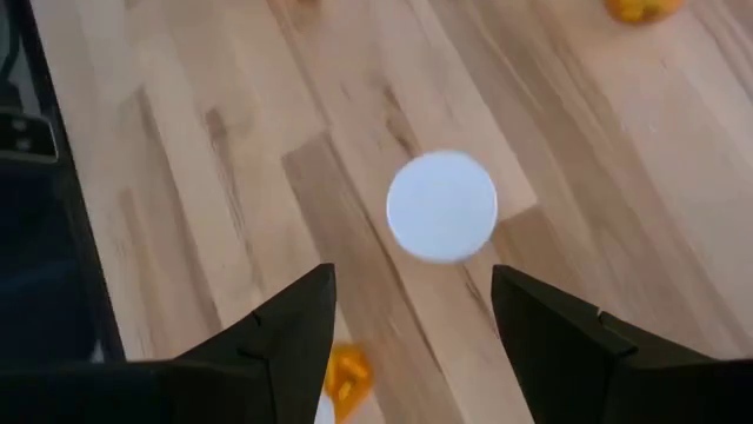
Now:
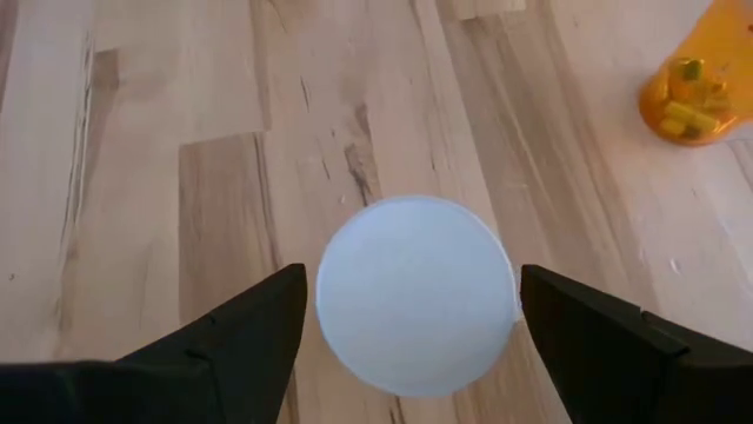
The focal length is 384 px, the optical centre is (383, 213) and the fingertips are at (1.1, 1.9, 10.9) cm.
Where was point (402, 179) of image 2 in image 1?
[432, 130]
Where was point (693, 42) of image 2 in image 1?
out of view
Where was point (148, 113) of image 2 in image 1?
[252, 143]
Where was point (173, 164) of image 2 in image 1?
[281, 172]
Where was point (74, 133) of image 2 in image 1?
[217, 173]
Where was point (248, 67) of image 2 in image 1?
[301, 86]
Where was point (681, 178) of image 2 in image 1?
[650, 52]
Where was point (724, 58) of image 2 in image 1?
out of view
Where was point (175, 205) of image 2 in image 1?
[293, 199]
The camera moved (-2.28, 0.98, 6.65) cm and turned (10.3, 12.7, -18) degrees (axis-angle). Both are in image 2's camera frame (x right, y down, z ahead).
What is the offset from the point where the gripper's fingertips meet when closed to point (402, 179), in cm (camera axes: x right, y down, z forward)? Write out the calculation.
In image 1: (432, 130)
Lens distortion: small
With the camera's turn undone = (432, 130) rotated by (-10.3, -12.7, 18) degrees = (360, 205)
Shift in x = 360 - 402 = -42 px
Pixels from centre = 360 - 383 = -23 px
Depth = (focal length * move right - pixels from centre * move ahead) / shift = (384 * (-2.28) - (-23) * 6.65) / (-42) = (-875.52 - (-152.95)) / (-42) = -722.57 / (-42) = 17.2 cm
Right of the camera = (x - centre x) * depth / focal length = (402 - 383) * 17.2 / 384 = 0.9 cm
Down from the camera = (y - centre y) * depth / focal length = (179 - 213) * 17.2 / 384 = -1.5 cm
Offset = (right, down, depth) - fingertips = (0.9, -1.5, 17.2) - (1.1, 1.9, 10.9) = (-0.2, -3.4, 6.3) cm
Would closing now pinch that exact spot? no
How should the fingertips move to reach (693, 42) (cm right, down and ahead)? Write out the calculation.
In image 1: out of view, so can't triangulate
Depth ≈ 13.9 cm
Right of the camera ≈ 11.4 cm
Down from the camera ≈ -6.3 cm
Offset = (right, down, depth) - fingertips = (11.4, -6.3, 13.9) - (1.1, 1.9, 10.9) = (10.3, -8.2, 3.0) cm
Would closing now pinch that exact spot? no
